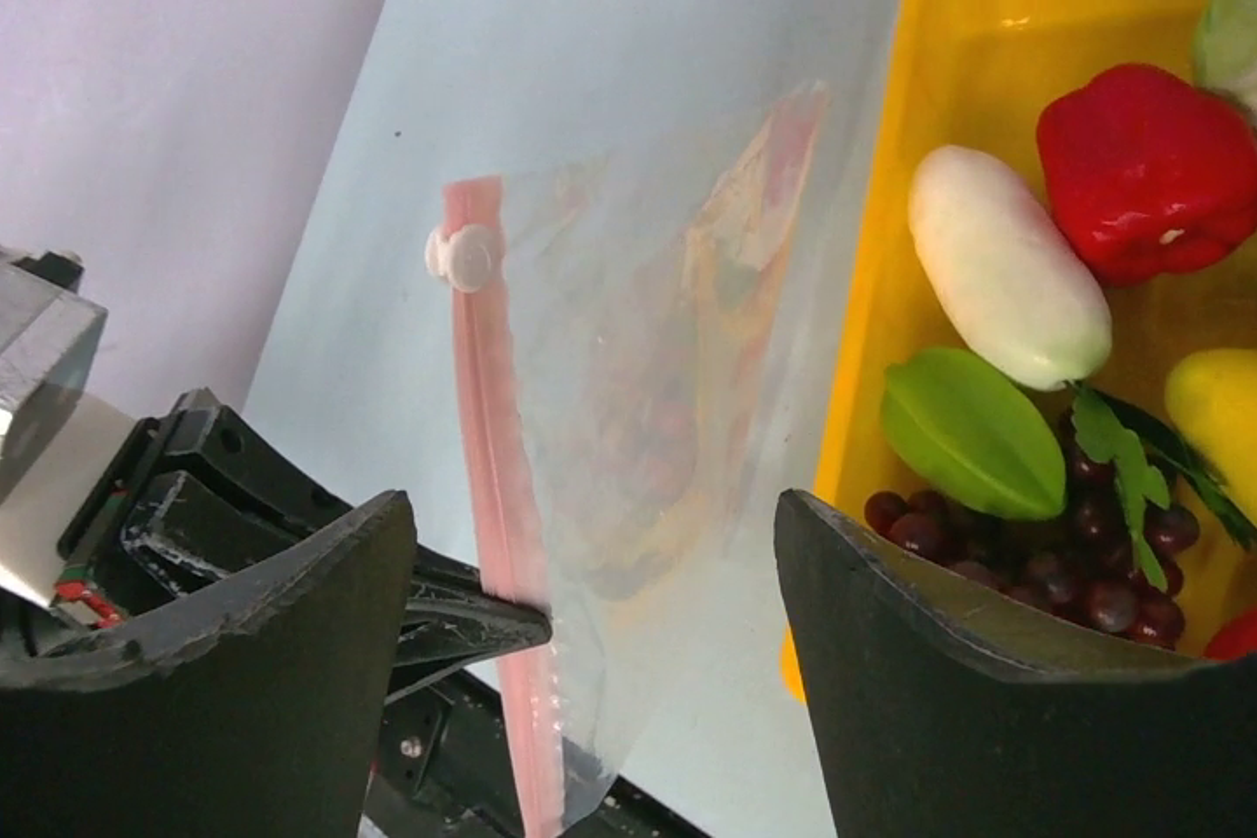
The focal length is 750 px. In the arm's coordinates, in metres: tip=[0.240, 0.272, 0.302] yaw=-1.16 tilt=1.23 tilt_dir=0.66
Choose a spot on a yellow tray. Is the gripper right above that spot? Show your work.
Yellow tray: at (994, 56)
Going straight down, the gripper lands at: (919, 580)
Error right in the image ≈ 0.069 m
Error up in the image ≈ 0.270 m
Image right, in the arm's axes = (cos(yaw), sin(yaw)) = (cos(-1.16), sin(-1.16)) = (0.399, -0.917)
Image up, in the arm's axes = (-sin(yaw), cos(yaw)) = (0.917, 0.399)
Move = error right * image right + error up * image up = 0.069 * (0.399, -0.917) + 0.270 * (0.917, 0.399) = (0.275, 0.044) m
Target = tip + move = (0.240, 0.272) + (0.275, 0.044) = (0.515, 0.316) m
Length of the move = sqrt(0.275^2 + 0.044^2) = 0.278 m
Lined up (within 0.02 m)? 0.278 >= 0.02, so no
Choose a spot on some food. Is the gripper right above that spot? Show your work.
Food: at (1147, 147)
Going straight down, the gripper lands at: (919, 580)
Error right in the image ≈ 0.118 m
Error up in the image ≈ 0.161 m
Image right, in the arm's axes = (cos(yaw), sin(yaw)) = (cos(-1.16), sin(-1.16)) = (0.399, -0.917)
Image up, in the arm's axes = (-sin(yaw), cos(yaw)) = (0.917, 0.399)
Move = error right * image right + error up * image up = 0.118 * (0.399, -0.917) + 0.161 * (0.917, 0.399) = (0.195, -0.044) m
Target = tip + move = (0.240, 0.272) + (0.195, -0.044) = (0.435, 0.228) m
Length of the move = sqrt(0.195^2 + (-0.044)^2) = 0.200 m
Lined up (within 0.02 m)? 0.200 >= 0.02, so no
